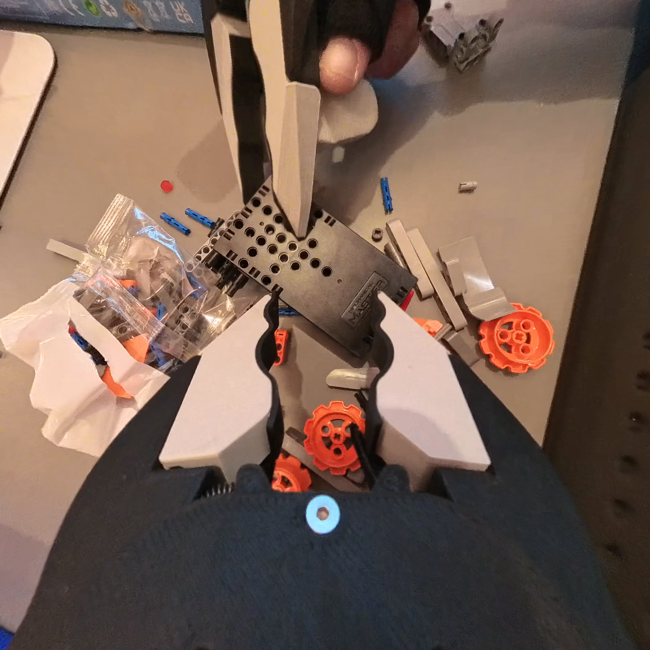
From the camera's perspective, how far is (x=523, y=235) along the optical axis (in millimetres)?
175

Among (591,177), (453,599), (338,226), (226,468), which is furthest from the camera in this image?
(591,177)

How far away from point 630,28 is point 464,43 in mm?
119

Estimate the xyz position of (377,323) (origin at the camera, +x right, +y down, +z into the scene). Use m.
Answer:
(0.022, -0.001, 0.117)

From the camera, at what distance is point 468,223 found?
0.180 metres

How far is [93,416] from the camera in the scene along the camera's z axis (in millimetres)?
151

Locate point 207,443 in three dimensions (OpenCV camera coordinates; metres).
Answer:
(-0.028, 0.028, 0.065)

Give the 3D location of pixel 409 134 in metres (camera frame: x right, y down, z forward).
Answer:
(0.059, -0.134, 0.191)

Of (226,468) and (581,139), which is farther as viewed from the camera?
(581,139)

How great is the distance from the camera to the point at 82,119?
0.220m

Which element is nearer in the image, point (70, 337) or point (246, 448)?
point (246, 448)

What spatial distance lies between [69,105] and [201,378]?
0.967 ft

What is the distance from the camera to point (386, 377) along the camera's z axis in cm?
8.3

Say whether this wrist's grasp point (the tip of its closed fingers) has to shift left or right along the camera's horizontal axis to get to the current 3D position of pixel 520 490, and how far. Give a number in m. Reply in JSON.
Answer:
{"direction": "right", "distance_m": 0.040}

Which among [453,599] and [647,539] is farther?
[647,539]

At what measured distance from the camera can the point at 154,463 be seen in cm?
6.1

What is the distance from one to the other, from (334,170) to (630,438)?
9.02 inches

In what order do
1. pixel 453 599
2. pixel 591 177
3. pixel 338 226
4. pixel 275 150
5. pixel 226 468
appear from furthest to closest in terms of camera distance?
pixel 591 177 → pixel 338 226 → pixel 275 150 → pixel 226 468 → pixel 453 599

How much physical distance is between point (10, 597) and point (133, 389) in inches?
6.60

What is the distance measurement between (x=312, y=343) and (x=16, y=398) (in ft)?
0.707

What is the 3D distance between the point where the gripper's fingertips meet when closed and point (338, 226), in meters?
0.042

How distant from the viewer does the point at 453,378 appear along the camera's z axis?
83mm

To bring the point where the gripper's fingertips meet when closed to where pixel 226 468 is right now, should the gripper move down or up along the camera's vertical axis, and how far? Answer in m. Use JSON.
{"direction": "down", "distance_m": 0.049}

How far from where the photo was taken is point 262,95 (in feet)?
0.502

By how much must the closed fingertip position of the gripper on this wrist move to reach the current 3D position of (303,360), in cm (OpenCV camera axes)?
(-1.4, 3.9, 2.7)

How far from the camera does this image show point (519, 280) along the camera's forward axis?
0.172 metres

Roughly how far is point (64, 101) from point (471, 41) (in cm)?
31.1
